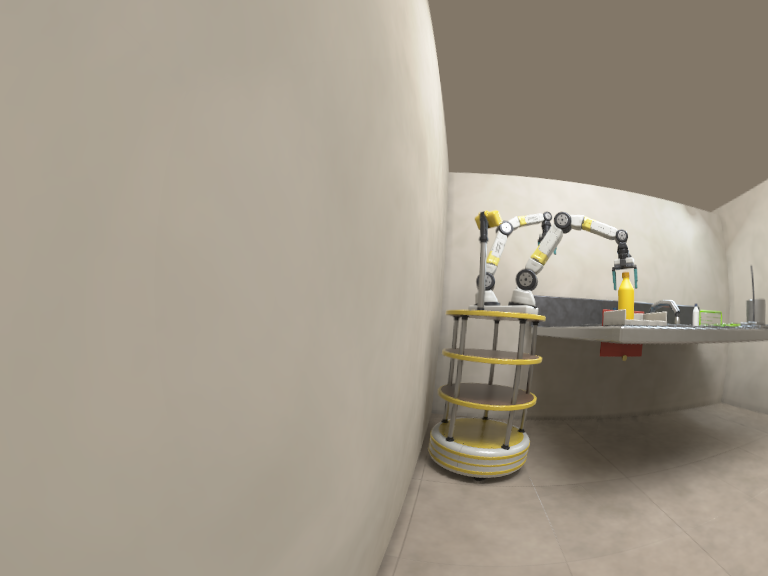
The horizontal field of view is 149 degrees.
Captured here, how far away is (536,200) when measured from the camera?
2.459 metres

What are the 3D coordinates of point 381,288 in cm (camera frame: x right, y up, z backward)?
(-0.4, -0.1, -44.2)

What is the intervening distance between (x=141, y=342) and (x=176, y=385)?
0.091ft

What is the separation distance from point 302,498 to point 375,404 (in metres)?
0.248

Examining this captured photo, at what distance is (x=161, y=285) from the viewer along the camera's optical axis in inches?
3.74

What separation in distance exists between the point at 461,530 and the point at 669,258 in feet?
10.515

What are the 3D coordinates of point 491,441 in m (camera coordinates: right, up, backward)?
(0.575, -0.821, -1.344)

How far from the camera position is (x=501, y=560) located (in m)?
0.630

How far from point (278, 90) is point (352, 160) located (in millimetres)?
142

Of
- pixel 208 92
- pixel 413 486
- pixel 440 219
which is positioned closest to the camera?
pixel 208 92

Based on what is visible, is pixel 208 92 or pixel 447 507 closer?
pixel 208 92

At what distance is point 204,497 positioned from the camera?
0.106 m

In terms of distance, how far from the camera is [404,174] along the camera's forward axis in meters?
0.562

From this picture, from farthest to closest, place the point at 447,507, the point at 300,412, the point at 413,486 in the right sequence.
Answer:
1. the point at 413,486
2. the point at 447,507
3. the point at 300,412

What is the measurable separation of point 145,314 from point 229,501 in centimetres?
12.2

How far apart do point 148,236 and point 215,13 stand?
118 mm

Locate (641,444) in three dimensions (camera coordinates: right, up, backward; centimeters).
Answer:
(188.0, -114.3, -131.9)

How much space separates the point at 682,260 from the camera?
1.963m

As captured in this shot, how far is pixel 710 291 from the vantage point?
1.804 m

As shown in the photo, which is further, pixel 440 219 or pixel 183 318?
pixel 440 219

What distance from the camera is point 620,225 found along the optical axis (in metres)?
2.212

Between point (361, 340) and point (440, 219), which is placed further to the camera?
point (440, 219)

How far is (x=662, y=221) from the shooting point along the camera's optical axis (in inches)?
81.54
